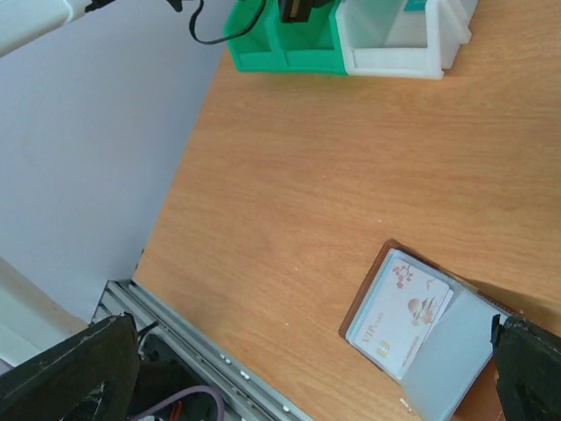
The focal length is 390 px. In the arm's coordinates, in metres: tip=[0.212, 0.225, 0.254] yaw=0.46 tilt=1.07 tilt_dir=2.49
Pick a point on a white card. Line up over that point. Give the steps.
White card: at (402, 311)
Spot straight below the gripper: (536, 369)
Offset right in the image ≈ -0.090 m
Offset up in the image ≈ 0.048 m
Image right, in the arm's axes = (cos(yaw), sin(yaw)) = (cos(0.46), sin(0.46)) = (0.896, 0.444)
Image up, in the arm's axes = (-sin(yaw), cos(yaw)) = (-0.444, 0.896)
Move = offset right × image right + offset up × image up = -0.090 × (0.896, 0.444) + 0.048 × (-0.444, 0.896) = (-0.102, 0.003) m
Target = tip + move = (0.212, 0.225) + (-0.102, 0.003) = (0.110, 0.228) m
Length of the move = √((-0.102)² + 0.003²) = 0.102 m
Lined up before moving (within 0.02 m)? 0.102 ≥ 0.02, so no
